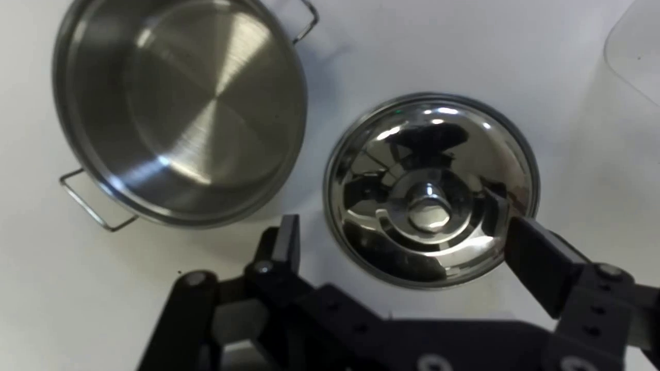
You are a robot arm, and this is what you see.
<question>is the surface at (459, 351) closer than 200 millimetres to the camera</question>
<answer>yep</answer>
<question>I'm checking: the small steel pot at (180, 113) further than 400 millimetres from the camera?</question>
<answer>nope</answer>
<question>Report the depth value at the surface at (228, 28). A rough figure will do.</question>
<answer>163 millimetres</answer>
<question>what depth is the small round shiny steel lid at (432, 190) at
A rough figure will do.</question>
<answer>170 millimetres</answer>
<question>Check whether the surface at (208, 20) lies at a greater depth than the surface at (30, 351).</question>
<answer>nope</answer>
